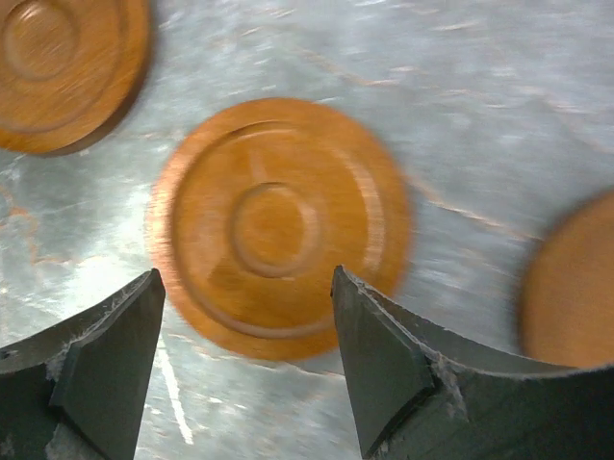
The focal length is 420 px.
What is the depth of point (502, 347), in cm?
16.8
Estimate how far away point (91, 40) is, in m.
0.189
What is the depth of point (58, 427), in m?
0.069
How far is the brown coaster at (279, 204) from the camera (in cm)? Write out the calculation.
Actual size ≈ 10.9 cm
Edge pixels: (183, 316), (372, 134)
Size in pixels = √((372 - 183)² + (316 - 134)²) = 262 px
Depth = focal length × actual size / size in pixels = 420 × 10.9 / 262 = 17.5 cm
